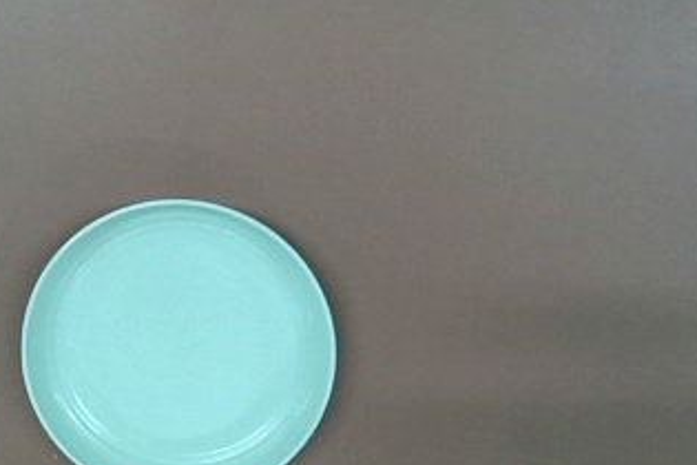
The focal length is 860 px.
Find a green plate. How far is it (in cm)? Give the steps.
Position in the image: (175, 333)
Edge pixels: (23, 350), (335, 350)
Apparent size = 335 - 23 = 312 px
Actual size ~ 19.8 cm
Depth = focal length * actual size / apparent size = 860 * 19.8 / 312 = 54.6 cm
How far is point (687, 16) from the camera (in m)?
0.52
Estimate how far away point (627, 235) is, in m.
0.55
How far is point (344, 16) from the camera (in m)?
0.53
